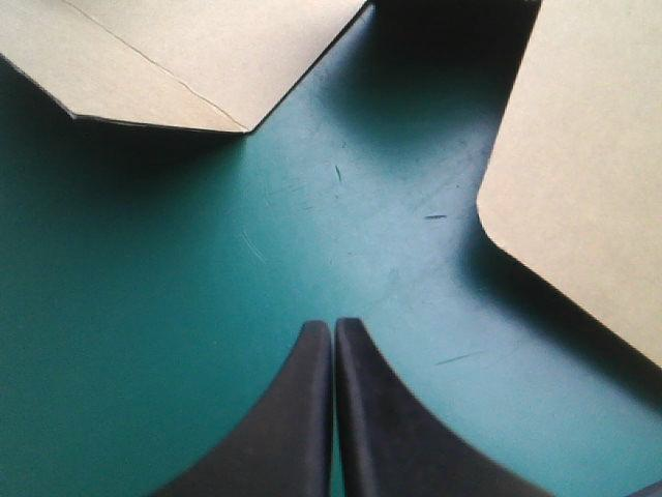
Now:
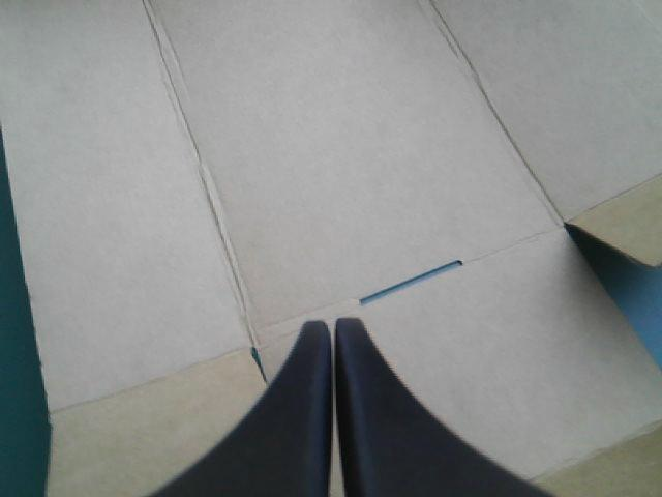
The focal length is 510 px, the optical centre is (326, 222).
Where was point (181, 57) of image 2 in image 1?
out of view
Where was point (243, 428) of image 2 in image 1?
on the gripper
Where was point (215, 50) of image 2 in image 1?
out of view
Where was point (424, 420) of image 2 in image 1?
on the gripper
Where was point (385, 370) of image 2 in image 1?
on the gripper
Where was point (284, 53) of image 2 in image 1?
out of view
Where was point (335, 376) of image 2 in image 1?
on the gripper
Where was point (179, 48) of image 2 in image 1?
out of view
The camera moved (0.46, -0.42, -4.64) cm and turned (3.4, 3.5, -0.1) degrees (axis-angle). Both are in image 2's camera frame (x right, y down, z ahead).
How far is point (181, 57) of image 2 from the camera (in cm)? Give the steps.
Match in image 1: out of view, so can't triangulate
Depth by eye: about 34.1 cm
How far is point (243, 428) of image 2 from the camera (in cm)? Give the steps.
Match in image 1: it moves with the camera, so can't triangulate
Depth by eye: about 7.5 cm
